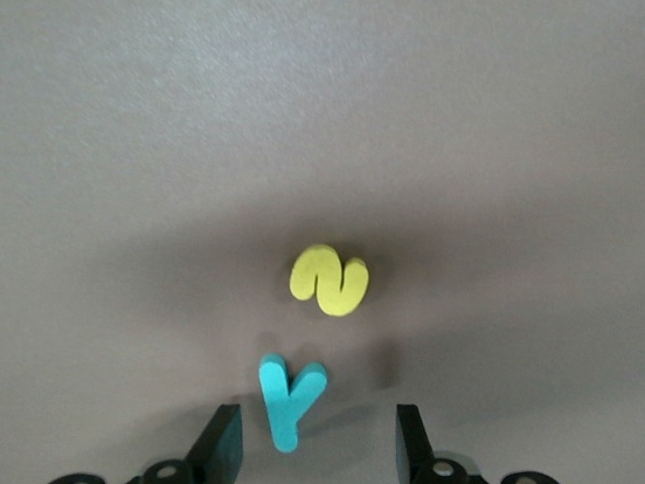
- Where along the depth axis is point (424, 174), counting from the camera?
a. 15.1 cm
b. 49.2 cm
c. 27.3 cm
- a
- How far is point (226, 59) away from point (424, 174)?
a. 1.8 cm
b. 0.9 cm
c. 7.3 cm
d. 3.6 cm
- c
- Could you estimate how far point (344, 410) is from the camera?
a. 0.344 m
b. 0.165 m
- b
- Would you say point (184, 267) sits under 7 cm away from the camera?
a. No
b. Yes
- a
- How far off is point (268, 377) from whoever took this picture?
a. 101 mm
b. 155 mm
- b
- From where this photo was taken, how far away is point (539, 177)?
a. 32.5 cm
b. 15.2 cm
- b
